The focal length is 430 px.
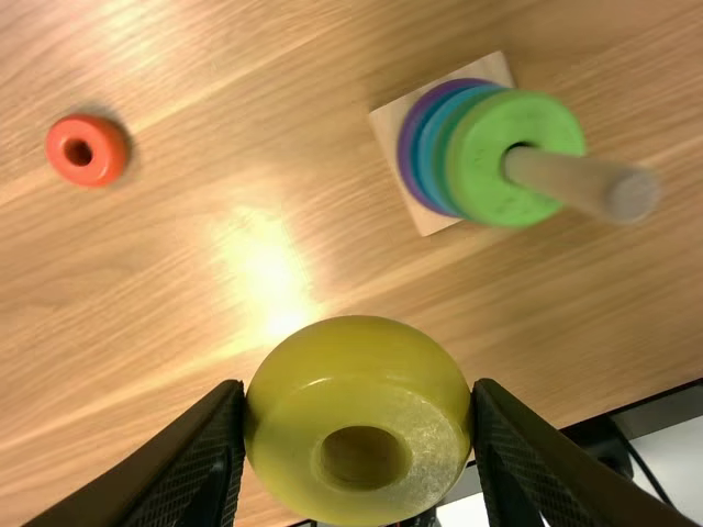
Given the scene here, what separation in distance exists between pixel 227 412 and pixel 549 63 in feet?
0.899

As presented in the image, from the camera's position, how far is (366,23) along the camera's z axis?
0.252 meters

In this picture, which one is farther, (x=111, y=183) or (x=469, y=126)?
(x=111, y=183)

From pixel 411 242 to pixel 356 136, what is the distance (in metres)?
0.080

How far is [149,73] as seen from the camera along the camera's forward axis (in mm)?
258

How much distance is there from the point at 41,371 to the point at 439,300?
30.5cm

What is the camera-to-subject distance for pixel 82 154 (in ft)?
0.860

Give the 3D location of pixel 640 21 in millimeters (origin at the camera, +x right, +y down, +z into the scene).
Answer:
(171, -144, 255)

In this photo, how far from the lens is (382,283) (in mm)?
306

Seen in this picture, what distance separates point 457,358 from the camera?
327mm

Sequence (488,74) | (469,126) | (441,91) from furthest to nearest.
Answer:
(488,74), (441,91), (469,126)

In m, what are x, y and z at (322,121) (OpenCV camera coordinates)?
(-0.021, -0.088, 0.270)

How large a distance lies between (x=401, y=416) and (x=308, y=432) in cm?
1.9

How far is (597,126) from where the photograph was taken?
27.4 cm

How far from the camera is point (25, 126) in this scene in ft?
0.873

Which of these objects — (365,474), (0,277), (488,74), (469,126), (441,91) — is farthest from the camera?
(0,277)

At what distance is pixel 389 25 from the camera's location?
253 millimetres

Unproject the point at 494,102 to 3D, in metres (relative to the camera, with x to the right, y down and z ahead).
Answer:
(0.052, -0.059, 0.160)

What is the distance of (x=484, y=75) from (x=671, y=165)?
0.487 ft

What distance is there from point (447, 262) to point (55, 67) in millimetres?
276

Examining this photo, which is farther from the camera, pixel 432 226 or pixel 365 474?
pixel 432 226

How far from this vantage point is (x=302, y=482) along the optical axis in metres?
0.090

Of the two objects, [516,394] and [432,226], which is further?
[516,394]
